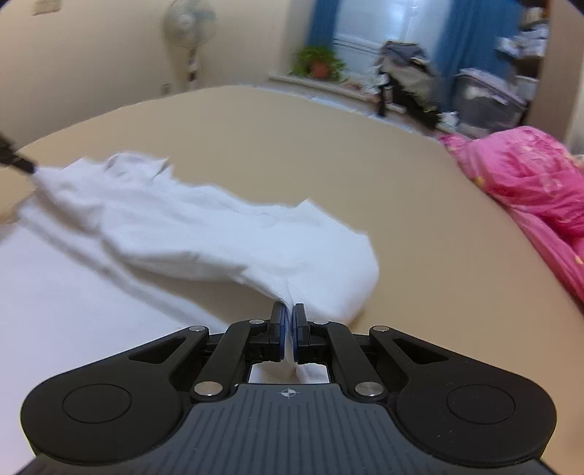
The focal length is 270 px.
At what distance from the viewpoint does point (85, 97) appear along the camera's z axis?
1.170 meters

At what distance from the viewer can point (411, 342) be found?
0.081 m

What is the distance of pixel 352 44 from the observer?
1957mm

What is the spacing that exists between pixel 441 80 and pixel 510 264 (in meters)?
2.008

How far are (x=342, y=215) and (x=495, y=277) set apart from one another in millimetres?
291

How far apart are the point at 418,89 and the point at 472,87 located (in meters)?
0.428

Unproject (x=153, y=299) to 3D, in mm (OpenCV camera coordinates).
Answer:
(-106, 41, 191)

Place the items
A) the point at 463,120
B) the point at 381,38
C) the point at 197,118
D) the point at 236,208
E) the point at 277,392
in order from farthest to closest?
1. the point at 381,38
2. the point at 463,120
3. the point at 197,118
4. the point at 236,208
5. the point at 277,392

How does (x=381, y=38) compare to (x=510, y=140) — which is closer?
(x=510, y=140)

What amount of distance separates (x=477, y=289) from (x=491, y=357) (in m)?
0.125

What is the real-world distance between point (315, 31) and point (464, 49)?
1.377 meters

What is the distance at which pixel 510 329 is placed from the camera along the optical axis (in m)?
0.277

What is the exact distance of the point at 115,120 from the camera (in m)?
0.623

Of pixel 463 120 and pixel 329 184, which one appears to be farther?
pixel 463 120

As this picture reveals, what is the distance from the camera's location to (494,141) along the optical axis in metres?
0.778

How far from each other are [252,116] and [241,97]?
13.44 inches

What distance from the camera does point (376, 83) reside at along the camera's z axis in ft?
5.277

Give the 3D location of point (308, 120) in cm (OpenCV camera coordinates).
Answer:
(6.3, -42.0, 84.8)

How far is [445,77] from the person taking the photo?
68.21 inches

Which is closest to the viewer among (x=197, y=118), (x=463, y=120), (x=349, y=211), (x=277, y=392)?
(x=277, y=392)

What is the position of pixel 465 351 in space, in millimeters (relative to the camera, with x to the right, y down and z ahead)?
(196, 117, 242)

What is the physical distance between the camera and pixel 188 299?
0.199 m

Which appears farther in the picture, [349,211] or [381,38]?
[381,38]
